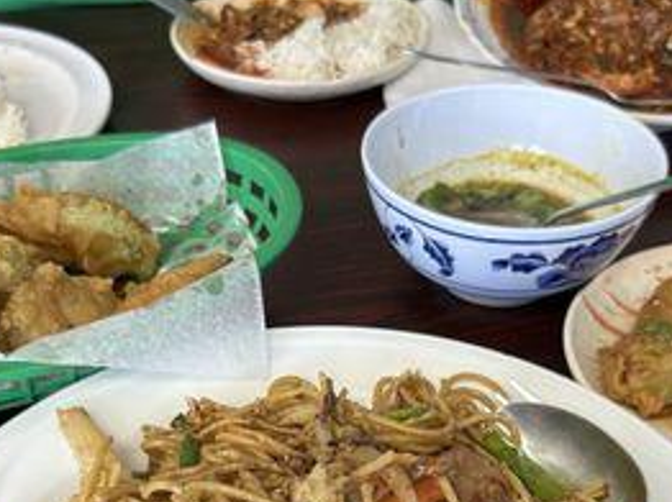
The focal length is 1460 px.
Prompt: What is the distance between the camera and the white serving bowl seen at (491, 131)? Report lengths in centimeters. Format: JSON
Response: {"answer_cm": 66.4}

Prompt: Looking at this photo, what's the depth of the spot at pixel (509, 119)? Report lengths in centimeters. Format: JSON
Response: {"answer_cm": 66.4}

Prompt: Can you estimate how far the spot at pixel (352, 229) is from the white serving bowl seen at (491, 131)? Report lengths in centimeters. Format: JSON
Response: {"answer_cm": 7.8}

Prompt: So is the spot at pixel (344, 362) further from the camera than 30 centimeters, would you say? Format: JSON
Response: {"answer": true}

